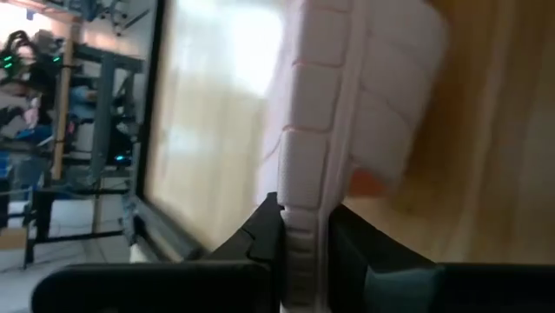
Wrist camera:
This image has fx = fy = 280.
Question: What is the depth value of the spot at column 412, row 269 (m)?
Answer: 0.044 metres

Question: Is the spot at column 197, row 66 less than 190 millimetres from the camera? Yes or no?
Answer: No

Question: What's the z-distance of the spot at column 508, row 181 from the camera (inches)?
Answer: 4.9 inches

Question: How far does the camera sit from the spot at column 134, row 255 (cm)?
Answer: 53.2 centimetres

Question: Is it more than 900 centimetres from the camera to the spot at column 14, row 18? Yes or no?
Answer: No

